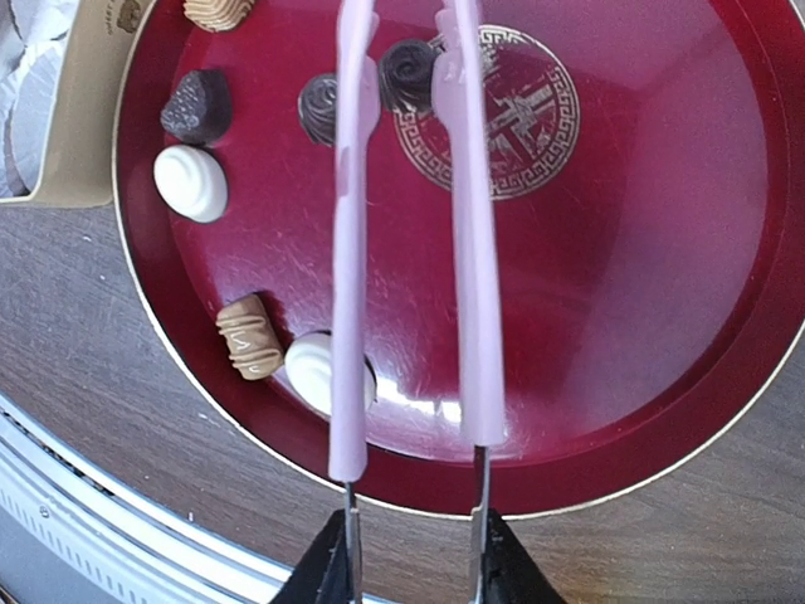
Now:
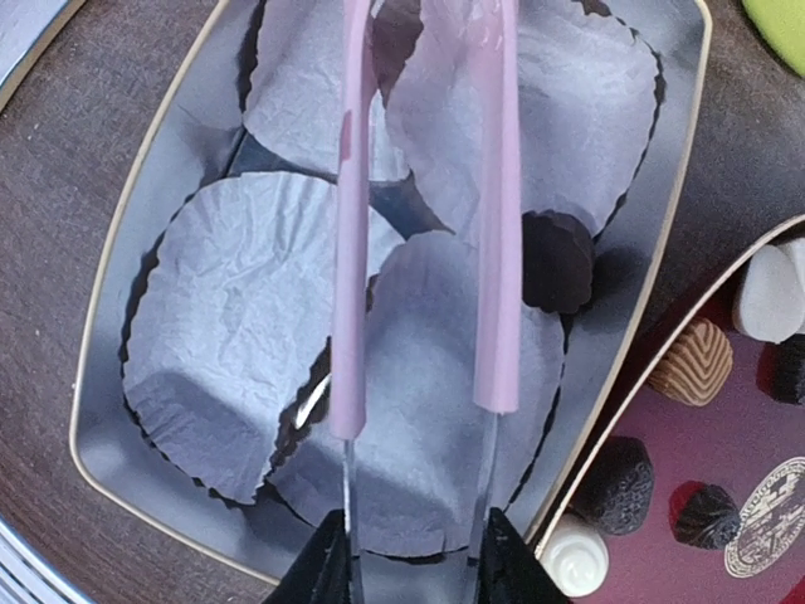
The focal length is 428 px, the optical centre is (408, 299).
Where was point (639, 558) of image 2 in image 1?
[270, 176]
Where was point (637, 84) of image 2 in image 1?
out of view
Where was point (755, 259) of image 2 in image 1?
out of view
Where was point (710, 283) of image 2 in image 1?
out of view
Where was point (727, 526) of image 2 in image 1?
[312, 91]
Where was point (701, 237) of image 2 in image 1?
out of view
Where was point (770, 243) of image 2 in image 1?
out of view
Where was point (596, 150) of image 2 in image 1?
out of view
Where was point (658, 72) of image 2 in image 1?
out of view
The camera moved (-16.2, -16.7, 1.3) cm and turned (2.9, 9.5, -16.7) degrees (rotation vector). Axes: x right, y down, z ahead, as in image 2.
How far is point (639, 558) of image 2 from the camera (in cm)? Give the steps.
Match in image 1: (270, 176)
Lens distortion: too large to triangulate
Depth by eye: about 13.8 cm
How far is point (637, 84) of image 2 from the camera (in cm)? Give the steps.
Match in image 1: out of view, so can't triangulate
Depth by eye: about 11.4 cm
